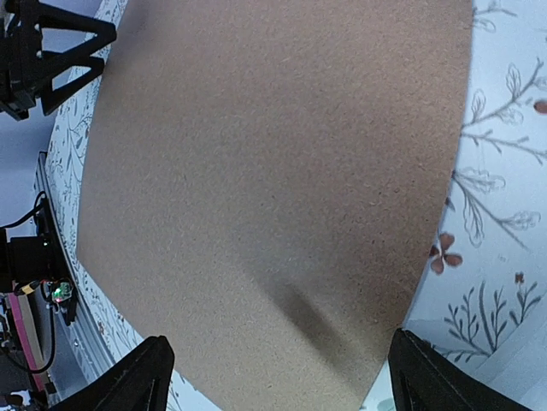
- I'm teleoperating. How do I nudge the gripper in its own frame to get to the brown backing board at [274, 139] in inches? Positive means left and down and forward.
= 0.0, -2.3, 2.5
